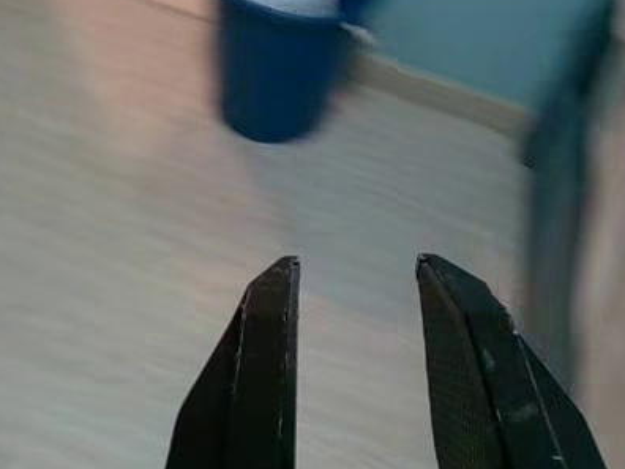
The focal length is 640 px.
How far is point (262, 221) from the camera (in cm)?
101.2
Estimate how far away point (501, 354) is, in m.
0.079
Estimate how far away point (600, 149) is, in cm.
80.3
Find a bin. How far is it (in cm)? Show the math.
Position in the image: (286, 48)
Edge pixels: (215, 31), (365, 31)
Size in the image = 365 - 215 = 150 px
Real size ~ 23.2 cm
Depth = focal length * real size / size in the image = 640 * 23.2 / 150 = 99.0 cm
